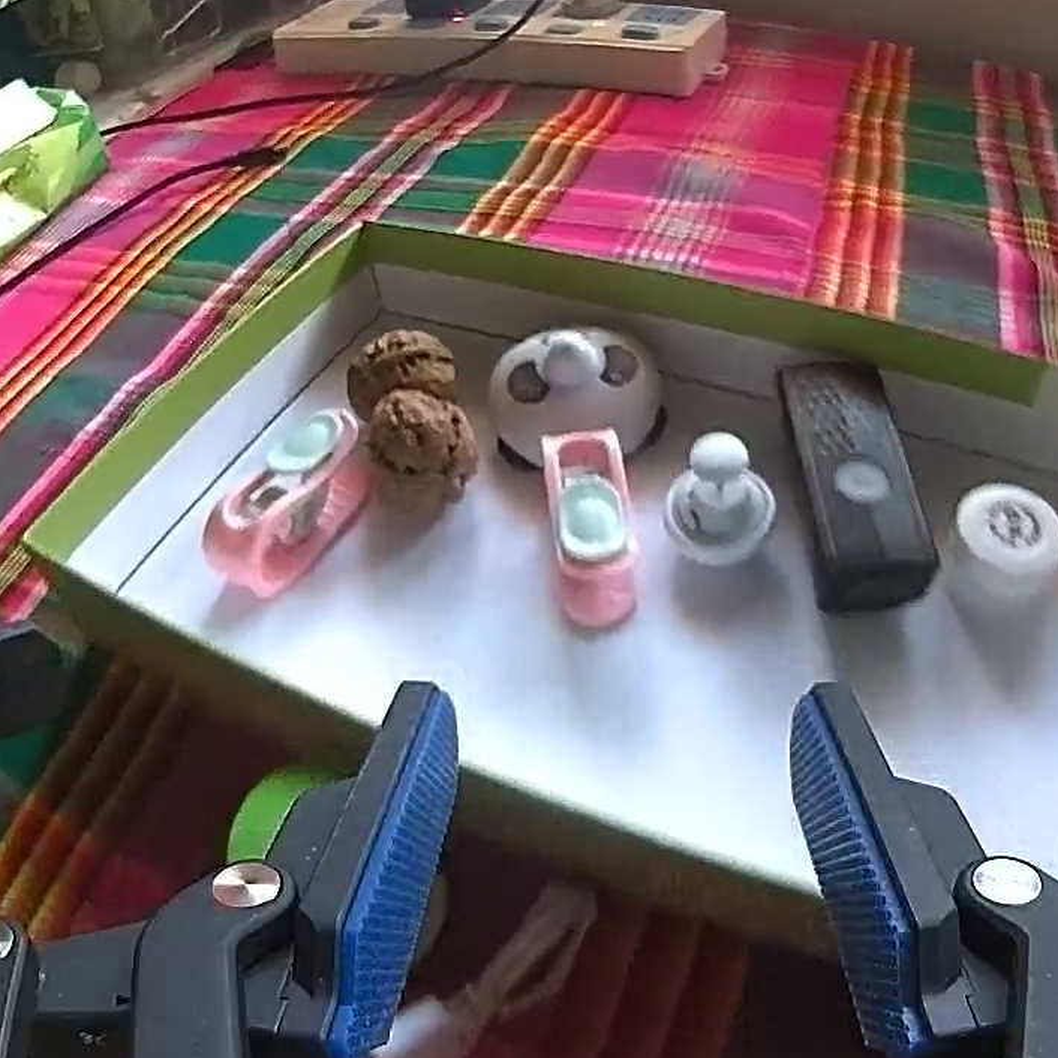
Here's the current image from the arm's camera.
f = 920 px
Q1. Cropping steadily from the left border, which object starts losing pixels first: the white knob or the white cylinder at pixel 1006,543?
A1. The white knob

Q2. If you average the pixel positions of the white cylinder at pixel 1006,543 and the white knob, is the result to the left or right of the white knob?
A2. Right

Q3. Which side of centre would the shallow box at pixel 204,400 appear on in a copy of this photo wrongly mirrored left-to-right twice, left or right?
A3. Left

